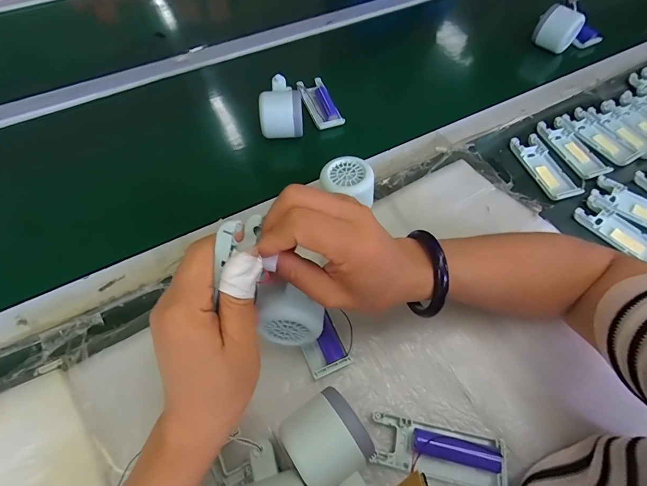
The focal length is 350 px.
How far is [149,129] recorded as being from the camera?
0.701 meters

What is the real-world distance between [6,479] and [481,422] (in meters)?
0.381

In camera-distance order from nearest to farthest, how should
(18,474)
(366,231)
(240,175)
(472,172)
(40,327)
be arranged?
1. (366,231)
2. (18,474)
3. (40,327)
4. (472,172)
5. (240,175)

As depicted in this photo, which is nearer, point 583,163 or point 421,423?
point 421,423

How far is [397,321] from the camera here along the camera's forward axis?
13.48 inches

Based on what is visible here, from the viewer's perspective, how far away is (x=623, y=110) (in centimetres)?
51.4

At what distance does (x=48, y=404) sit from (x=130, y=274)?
0.431 feet

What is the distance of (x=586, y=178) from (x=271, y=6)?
0.847 m

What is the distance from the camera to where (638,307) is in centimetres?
25.6

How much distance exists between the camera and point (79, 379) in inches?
11.86

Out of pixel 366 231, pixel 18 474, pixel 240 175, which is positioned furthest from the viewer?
pixel 240 175

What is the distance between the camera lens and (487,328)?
0.335 meters

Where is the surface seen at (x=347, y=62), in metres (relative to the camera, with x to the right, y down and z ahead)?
(0.058, -0.441, 0.852)

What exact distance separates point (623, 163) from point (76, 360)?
0.668 meters

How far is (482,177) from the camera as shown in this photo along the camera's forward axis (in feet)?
1.459

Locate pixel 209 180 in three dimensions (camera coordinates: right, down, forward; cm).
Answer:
(-25.6, -14.0, 77.4)

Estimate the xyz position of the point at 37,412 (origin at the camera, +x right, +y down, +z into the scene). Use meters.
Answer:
(-0.242, 0.143, 0.286)

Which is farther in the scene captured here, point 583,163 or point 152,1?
point 152,1

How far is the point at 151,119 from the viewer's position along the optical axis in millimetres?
697

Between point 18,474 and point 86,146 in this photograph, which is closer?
point 18,474

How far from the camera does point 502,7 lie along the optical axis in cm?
121.8

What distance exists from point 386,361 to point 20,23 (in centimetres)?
97.5

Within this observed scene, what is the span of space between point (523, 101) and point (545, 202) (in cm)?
17.9
